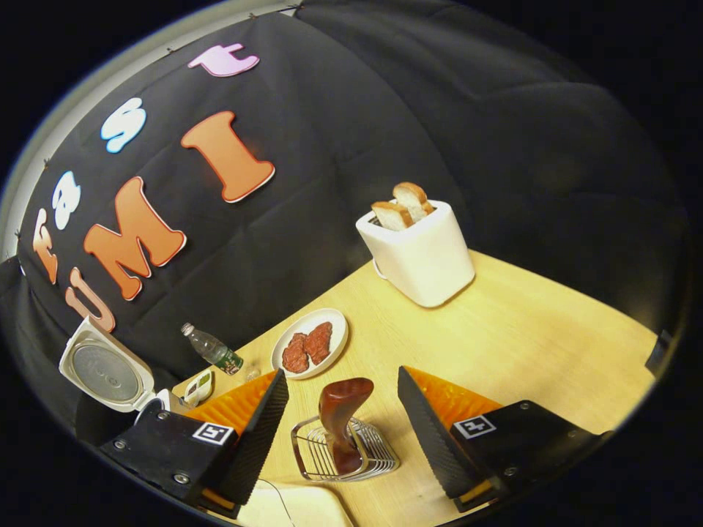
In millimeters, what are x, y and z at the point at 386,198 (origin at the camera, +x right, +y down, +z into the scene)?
(94, -195, 598)

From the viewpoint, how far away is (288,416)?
1.016 ft

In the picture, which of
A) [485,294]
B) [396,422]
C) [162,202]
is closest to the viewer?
[396,422]

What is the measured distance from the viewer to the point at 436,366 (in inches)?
10.78

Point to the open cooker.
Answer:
[104,369]

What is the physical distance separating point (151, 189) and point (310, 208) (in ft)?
1.554

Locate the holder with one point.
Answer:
(346, 454)

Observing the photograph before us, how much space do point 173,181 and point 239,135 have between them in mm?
228

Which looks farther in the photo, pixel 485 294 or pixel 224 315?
pixel 224 315

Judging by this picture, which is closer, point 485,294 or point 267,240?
point 485,294

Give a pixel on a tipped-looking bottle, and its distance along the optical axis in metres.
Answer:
[214,350], 0.376 metres

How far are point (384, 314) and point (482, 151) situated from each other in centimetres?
53.9

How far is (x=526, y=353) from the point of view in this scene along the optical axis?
8.06 inches

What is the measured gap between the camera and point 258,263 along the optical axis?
0.598m

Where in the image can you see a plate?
(335, 329)

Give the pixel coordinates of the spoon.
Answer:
(340,417)

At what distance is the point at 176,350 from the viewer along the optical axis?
1.966ft

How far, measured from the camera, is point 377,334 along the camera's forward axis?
1.300ft

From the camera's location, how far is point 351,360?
1.224 feet

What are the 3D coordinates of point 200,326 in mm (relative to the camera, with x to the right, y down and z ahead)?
(-474, 223, 601)

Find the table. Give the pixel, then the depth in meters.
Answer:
(525,337), 0.226 meters

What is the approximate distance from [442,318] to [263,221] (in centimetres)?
49.0

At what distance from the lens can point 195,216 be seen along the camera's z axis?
0.509 m
